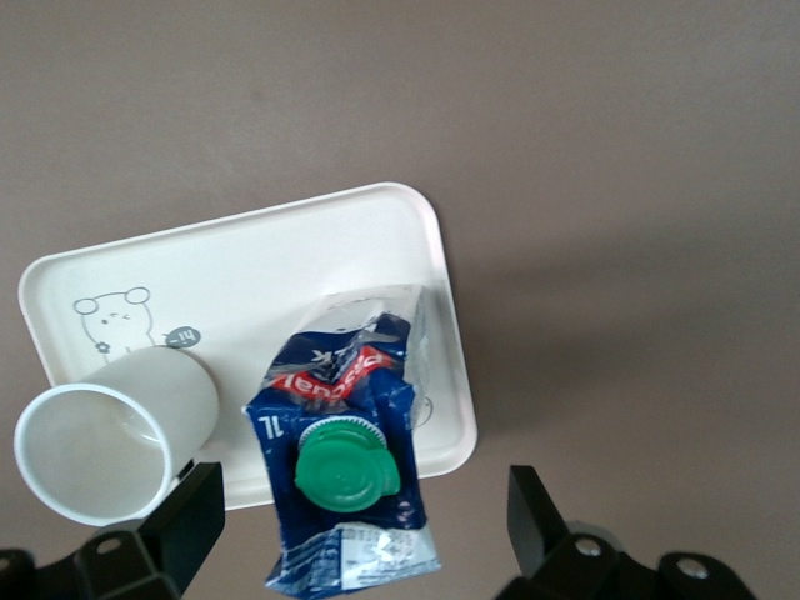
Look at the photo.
Q1. By the rule that equal-sized things look smaller with distance, which of two equal-sized objects at these positions would seem smallest, the green cap at pixel 345,471 or the cup?
A1. the cup

Q2. If the photo were mistakenly rotated 180 degrees and then flipped left-to-right, which side of centre would the cup be on, right or left?
A2. left

Q3. Exchanging the cup with the green cap at pixel 345,471, does the cup travel toward the image's left or right side?
A3. right

